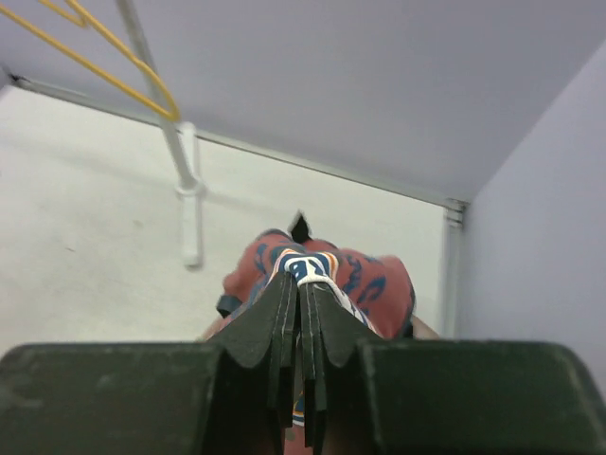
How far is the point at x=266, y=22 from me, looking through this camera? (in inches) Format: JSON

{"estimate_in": 25.8}

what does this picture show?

a dark gripper at a bunched-up piece of reddish and patterned fabric, with a pale surface and grey walls behind it.

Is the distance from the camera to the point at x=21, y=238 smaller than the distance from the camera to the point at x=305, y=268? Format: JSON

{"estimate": false}

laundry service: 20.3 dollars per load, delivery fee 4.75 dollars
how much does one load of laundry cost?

one load costs 20.3 dollars.

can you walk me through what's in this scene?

a dark two-fingered gripper reaches in from the bottom, over a crumpled reddish cloth with some blue and white patterned fabric. behind it there's a pale surface with plain greyish walls around it. a yellow rail or frame on a light-coloured post stands at the upper left.

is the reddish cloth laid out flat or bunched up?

it's bunched up.

